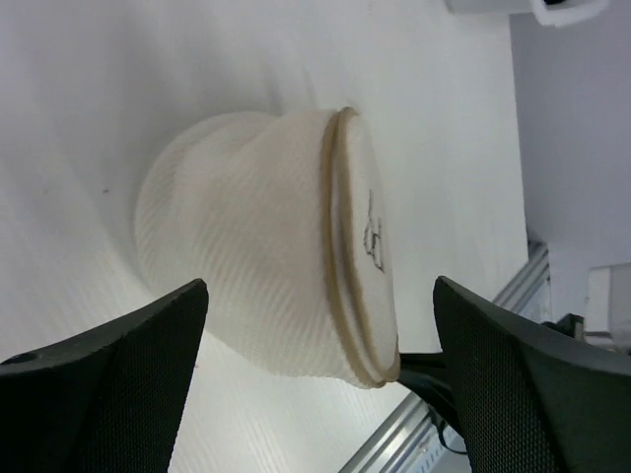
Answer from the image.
the point at [405, 350] → the laundry bag at pixel [265, 246] length	13.0 inches
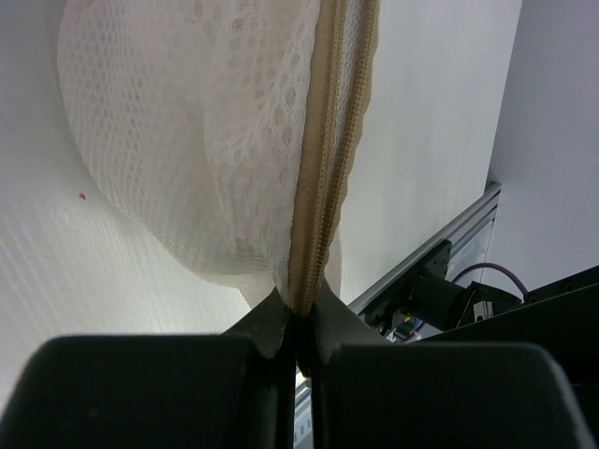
the point at [534, 326] → the point at [411, 253] length	14.0 inches
